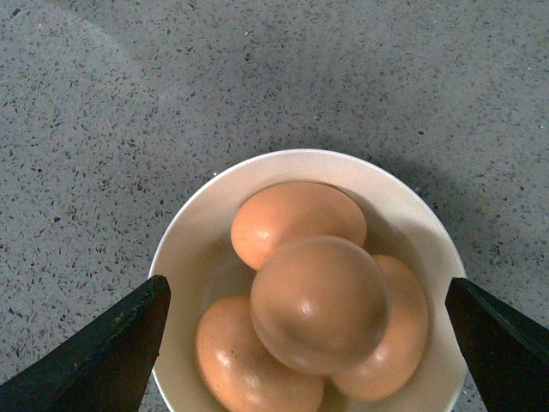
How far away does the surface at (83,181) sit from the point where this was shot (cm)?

about 18.2 cm

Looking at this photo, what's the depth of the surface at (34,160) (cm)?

about 18.5 cm

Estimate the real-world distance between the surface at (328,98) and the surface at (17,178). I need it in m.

about 0.175 m

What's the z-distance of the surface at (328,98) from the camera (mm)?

about 191 mm

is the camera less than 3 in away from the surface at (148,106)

no

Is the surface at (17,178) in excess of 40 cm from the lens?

no

